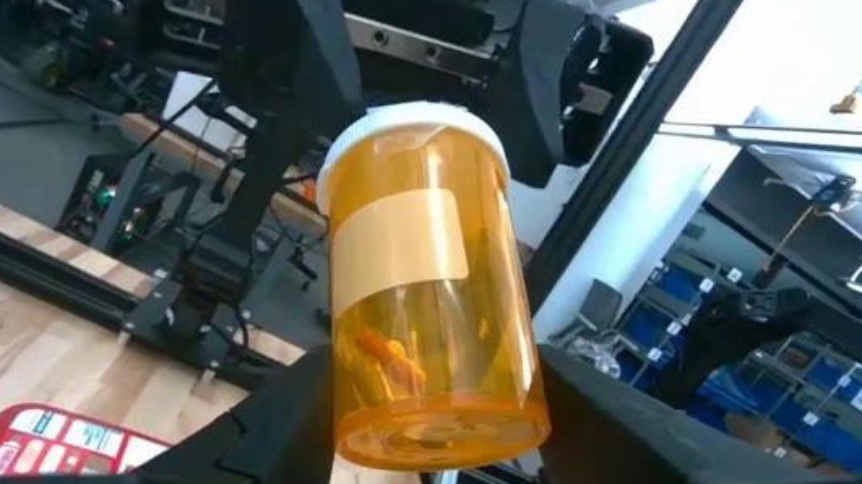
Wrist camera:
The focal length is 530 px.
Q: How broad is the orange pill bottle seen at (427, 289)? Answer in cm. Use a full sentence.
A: From the image, the width of the orange pill bottle seen at (427, 289) is estimated at 3.8 centimetres.
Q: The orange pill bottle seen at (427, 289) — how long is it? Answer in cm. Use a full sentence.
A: The object referred to as the orange pill bottle seen at (427, 289) is roughly 7.6 centimetres long.
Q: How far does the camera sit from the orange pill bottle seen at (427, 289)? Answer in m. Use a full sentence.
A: The orange pill bottle seen at (427, 289) has a depth from the camera of 0.093 metres.
